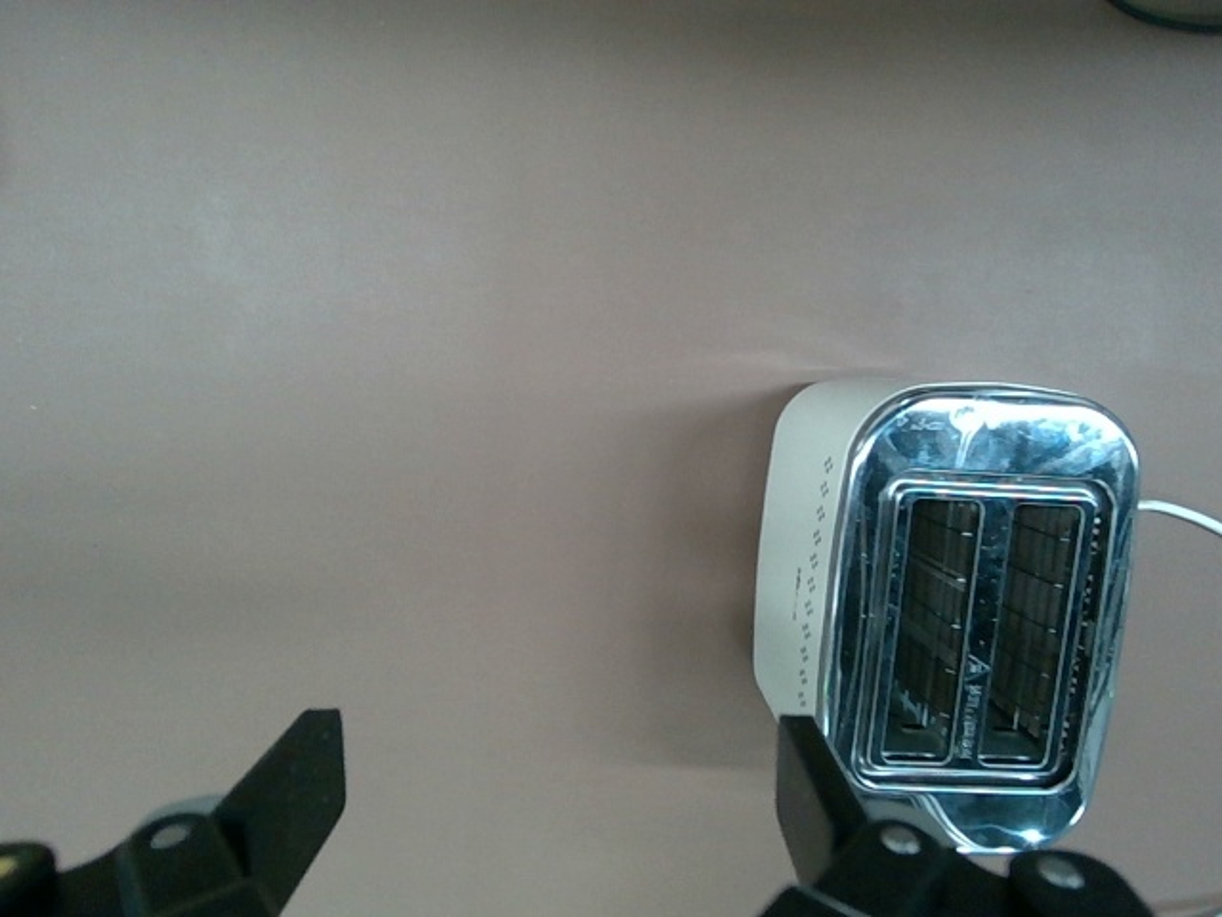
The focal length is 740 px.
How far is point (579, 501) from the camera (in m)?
0.54
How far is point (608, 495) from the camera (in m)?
0.54
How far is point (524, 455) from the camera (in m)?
0.53
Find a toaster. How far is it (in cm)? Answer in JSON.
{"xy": [948, 526], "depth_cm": 38.1}
